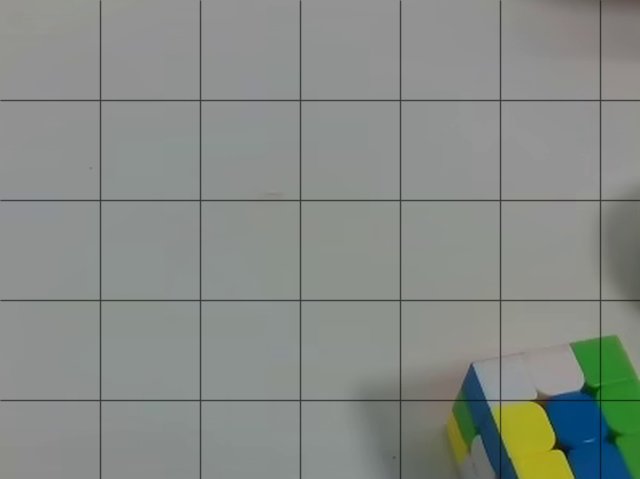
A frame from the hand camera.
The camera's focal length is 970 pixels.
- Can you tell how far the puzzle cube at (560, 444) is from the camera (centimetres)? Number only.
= 27.5
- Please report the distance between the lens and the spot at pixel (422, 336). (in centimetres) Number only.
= 35.7
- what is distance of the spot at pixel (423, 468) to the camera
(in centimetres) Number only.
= 32.9
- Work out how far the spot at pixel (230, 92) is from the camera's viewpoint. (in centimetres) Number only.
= 41.4
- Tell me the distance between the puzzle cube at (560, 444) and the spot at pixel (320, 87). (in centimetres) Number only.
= 19.8
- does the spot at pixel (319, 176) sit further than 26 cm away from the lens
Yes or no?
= Yes
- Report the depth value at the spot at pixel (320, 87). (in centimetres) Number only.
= 41.6
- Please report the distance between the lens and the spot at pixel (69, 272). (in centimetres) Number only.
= 36.8
